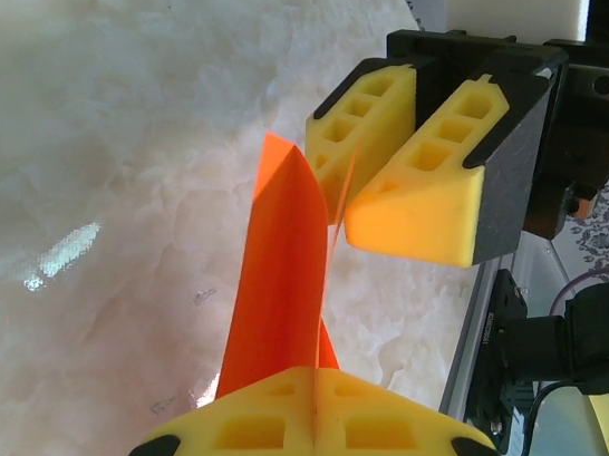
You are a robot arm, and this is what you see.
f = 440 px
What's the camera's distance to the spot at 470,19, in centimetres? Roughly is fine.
Close to 16 cm.
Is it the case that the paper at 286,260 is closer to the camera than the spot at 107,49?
yes
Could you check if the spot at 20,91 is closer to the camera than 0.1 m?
no
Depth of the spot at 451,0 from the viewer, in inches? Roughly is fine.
The depth is 6 in.
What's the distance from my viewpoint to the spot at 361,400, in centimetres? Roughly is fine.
Around 8 cm.
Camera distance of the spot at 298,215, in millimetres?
Depth: 118 mm.
